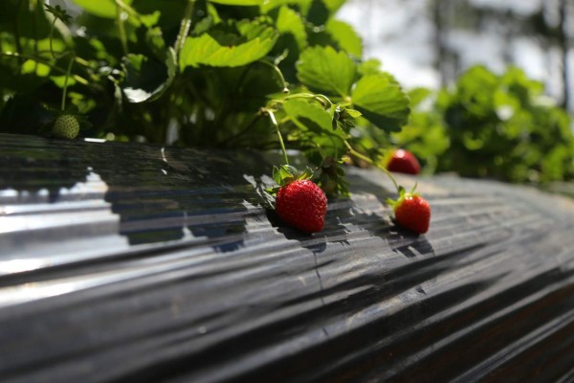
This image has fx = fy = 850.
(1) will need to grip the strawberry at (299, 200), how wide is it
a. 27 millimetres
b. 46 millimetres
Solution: a
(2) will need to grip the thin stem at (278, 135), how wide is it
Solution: 2 millimetres
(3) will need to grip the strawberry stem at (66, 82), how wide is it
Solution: 2 millimetres
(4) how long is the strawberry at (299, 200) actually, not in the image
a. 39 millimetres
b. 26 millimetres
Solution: a
